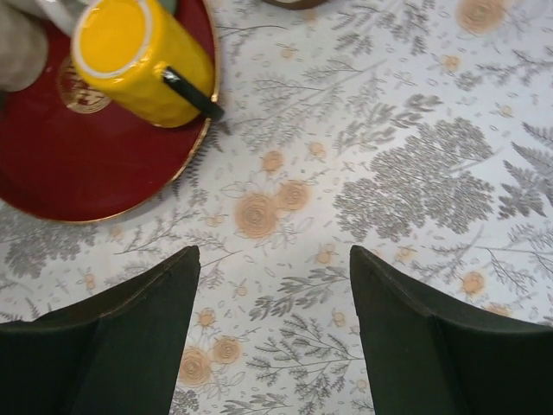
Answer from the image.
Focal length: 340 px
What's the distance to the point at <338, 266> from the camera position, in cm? I'd say 33.1 cm.
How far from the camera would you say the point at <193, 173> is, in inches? 13.7 in or so.
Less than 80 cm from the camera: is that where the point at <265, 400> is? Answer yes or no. yes
